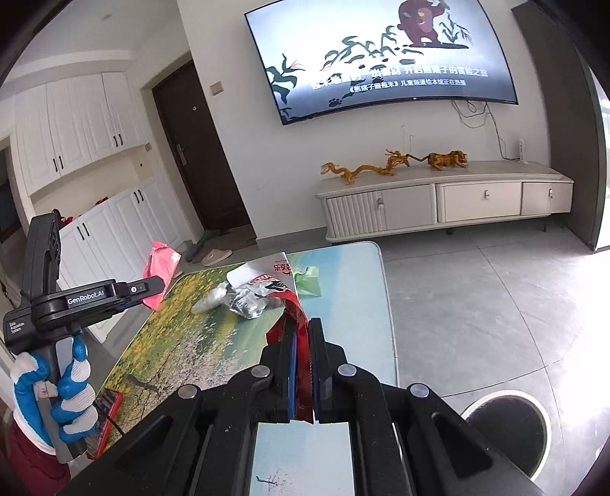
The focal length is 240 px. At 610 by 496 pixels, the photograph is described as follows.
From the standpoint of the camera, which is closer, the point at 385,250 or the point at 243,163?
the point at 385,250

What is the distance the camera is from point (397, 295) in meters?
0.98

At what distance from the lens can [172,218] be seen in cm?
225.9

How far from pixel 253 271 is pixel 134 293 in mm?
140

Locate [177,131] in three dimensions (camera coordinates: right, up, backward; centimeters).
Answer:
(-133.5, 144.3, -196.7)

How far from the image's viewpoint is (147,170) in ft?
6.67

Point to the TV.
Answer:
[385,57]

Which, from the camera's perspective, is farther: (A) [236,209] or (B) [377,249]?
(A) [236,209]

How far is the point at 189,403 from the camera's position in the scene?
6.0 cm

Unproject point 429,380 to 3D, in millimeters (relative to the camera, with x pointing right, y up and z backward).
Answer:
(411, -368, -608)

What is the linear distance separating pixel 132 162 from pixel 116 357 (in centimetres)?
203.9

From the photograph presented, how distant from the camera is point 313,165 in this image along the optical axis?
135.5 centimetres

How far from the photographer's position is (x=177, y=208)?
224.0 cm

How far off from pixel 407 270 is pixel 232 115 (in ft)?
4.66

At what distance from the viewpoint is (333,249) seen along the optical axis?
1.760ft

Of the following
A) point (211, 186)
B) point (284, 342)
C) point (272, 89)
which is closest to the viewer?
point (284, 342)

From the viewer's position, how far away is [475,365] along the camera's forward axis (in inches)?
22.50

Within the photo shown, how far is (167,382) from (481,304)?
1080mm
